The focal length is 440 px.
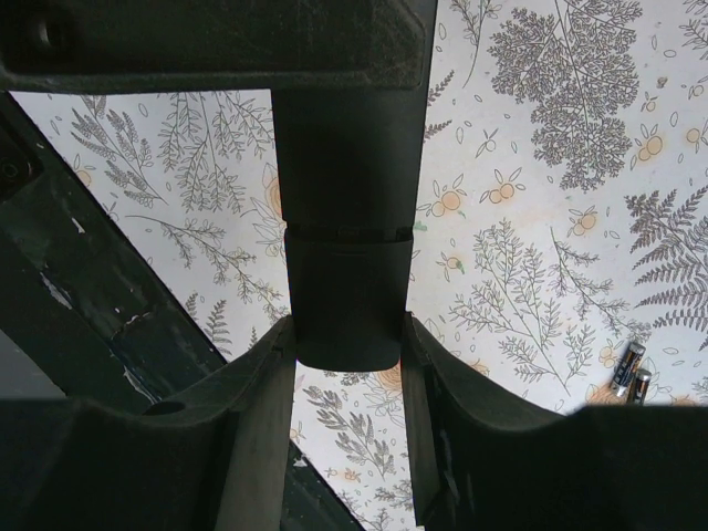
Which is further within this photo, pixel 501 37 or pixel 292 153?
pixel 501 37

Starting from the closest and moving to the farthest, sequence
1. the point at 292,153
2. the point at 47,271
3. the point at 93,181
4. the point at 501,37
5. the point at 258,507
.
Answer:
the point at 258,507 → the point at 292,153 → the point at 501,37 → the point at 93,181 → the point at 47,271

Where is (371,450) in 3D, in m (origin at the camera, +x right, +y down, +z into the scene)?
(0.014, 0.146, 0.351)

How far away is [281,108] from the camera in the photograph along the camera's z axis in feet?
0.343

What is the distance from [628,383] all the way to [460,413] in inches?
12.63

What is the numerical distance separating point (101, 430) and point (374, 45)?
0.269 ft

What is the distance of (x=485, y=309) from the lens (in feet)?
1.015

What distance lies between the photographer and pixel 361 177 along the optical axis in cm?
11.3

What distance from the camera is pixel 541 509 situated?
44mm

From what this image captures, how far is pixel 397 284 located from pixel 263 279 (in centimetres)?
18.0

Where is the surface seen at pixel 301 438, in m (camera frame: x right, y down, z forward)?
(-0.042, 0.134, 0.346)

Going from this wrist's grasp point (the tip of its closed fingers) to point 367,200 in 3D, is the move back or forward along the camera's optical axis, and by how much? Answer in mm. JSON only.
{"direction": "back", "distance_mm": 32}

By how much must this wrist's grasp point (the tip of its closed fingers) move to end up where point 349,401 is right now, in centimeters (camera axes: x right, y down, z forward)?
(-0.3, 8.1, 18.5)

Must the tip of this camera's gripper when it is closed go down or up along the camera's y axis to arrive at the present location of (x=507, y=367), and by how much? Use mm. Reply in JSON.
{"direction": "down", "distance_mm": 54}

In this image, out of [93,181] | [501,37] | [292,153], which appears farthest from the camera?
[93,181]

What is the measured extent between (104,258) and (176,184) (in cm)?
7.7

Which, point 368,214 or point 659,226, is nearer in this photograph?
point 368,214

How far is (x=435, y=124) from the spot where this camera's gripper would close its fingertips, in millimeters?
168

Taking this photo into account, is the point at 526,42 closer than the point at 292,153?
No

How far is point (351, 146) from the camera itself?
0.108 metres

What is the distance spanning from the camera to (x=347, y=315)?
0.139 meters

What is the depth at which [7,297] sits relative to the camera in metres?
0.302

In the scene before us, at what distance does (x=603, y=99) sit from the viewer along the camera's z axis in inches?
10.35

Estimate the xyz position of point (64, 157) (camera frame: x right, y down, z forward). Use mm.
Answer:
(-182, -71, 270)

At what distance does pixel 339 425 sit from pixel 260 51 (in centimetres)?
30.5

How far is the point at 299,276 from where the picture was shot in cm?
13.5

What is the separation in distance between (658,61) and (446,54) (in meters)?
0.127
